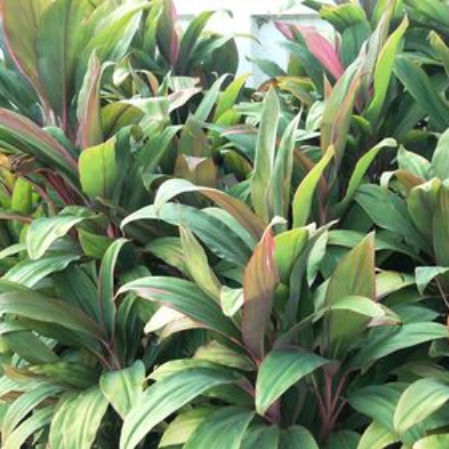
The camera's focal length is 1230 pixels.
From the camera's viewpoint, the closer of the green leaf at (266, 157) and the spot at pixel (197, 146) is the green leaf at (266, 157).
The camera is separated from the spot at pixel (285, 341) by 2.62m.
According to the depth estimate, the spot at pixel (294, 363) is 2.55m from the camera.
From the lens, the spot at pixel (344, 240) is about 2.86m away.
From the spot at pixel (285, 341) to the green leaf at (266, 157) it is 0.44m.
